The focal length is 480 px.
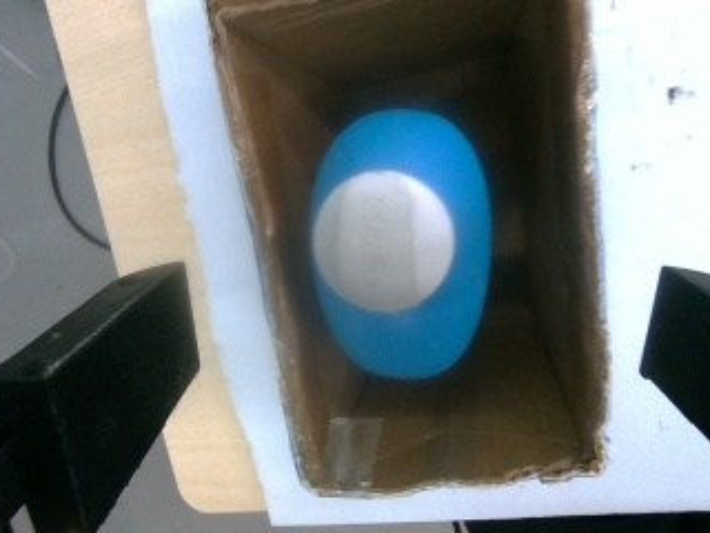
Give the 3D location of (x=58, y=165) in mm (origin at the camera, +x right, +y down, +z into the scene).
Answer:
(-677, -231, 1118)

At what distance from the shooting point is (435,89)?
279 millimetres

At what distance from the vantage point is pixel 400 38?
0.193 m

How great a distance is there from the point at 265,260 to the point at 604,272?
21.6 cm

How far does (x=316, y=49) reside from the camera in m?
0.186

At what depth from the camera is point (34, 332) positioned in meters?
1.223

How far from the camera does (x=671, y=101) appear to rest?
0.840ft

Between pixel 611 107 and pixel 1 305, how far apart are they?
4.664 feet

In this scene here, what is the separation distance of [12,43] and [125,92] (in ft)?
3.348

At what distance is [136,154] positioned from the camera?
35.4 cm

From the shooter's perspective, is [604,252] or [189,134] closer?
[604,252]

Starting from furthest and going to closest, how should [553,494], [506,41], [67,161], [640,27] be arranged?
[67,161]
[553,494]
[640,27]
[506,41]

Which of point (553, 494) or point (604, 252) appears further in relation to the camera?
point (553, 494)

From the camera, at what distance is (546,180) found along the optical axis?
0.173 meters

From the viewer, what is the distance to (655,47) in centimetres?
25.3

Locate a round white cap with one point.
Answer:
(382,240)

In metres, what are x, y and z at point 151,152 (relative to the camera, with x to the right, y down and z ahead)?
(-0.145, -0.082, 0.350)

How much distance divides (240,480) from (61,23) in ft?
1.197
